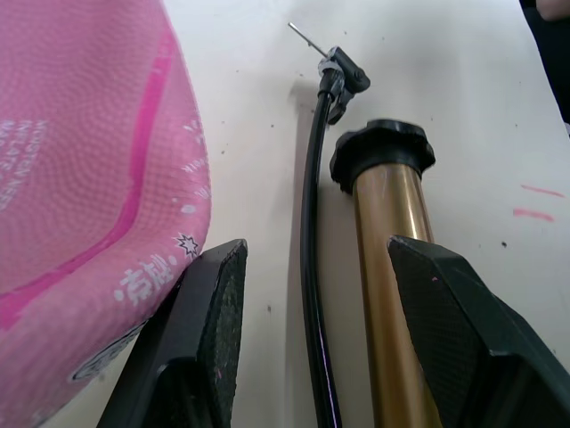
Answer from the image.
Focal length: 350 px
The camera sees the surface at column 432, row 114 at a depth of 210 mm.
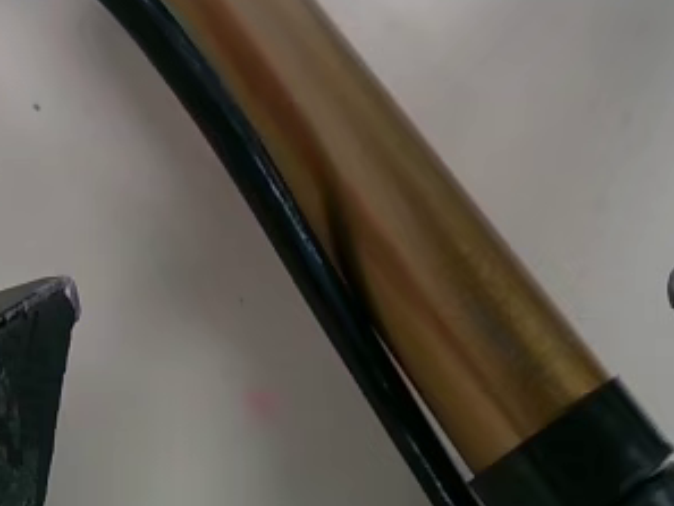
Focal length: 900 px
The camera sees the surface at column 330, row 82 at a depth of 163 mm.
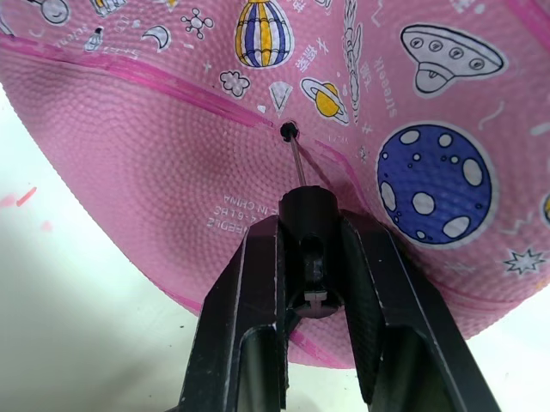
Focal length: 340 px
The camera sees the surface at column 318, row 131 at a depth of 111 mm.
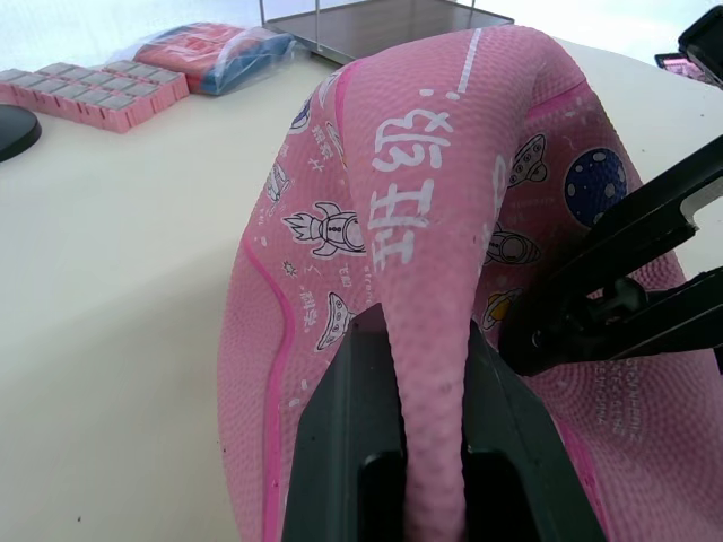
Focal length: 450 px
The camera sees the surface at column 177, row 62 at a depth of 422 mm.
